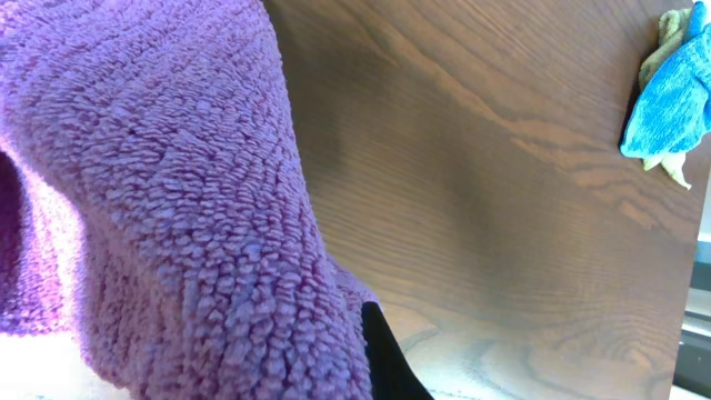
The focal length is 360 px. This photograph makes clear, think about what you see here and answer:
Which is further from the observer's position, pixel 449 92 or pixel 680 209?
pixel 680 209

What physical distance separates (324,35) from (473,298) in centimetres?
24.5

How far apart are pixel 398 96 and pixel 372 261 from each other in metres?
0.12

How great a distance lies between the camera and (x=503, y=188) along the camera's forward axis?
0.33 meters

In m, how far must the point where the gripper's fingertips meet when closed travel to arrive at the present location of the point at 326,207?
0.15

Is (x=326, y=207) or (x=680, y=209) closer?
(x=326, y=207)

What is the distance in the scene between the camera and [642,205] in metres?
0.47

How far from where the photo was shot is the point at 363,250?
0.26 m

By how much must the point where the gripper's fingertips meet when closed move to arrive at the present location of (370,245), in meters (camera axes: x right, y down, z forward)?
(0.013, -0.002, 0.164)

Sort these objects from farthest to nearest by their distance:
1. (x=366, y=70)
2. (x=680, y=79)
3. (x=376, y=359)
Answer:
1. (x=680, y=79)
2. (x=366, y=70)
3. (x=376, y=359)

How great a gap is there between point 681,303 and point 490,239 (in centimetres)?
46.8

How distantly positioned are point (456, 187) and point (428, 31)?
124 mm

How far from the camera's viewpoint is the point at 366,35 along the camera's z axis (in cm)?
24.8

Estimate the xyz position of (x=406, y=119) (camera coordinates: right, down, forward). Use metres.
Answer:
(0.040, -0.059, 0.269)

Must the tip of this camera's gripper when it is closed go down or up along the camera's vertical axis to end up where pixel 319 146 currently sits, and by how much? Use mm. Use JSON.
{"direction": "up", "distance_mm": 69}

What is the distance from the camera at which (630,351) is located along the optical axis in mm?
475

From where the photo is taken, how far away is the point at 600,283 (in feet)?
1.40

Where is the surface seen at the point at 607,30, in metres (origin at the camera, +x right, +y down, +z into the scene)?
(0.291, -0.192, 0.408)

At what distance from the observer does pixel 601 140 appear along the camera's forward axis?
412mm

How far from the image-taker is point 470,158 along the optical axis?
1.000 ft

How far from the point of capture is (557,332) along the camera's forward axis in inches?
15.17

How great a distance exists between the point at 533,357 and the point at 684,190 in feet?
1.31

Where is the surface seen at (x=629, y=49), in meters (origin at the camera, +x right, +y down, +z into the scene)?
(0.339, -0.182, 0.436)

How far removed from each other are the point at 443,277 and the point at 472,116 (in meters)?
0.14

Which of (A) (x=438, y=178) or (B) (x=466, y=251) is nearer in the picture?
(A) (x=438, y=178)

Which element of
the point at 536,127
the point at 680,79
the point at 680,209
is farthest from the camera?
the point at 680,209

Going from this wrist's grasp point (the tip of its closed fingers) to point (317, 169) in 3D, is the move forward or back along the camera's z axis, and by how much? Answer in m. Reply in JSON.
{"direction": "forward", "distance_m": 0.140}
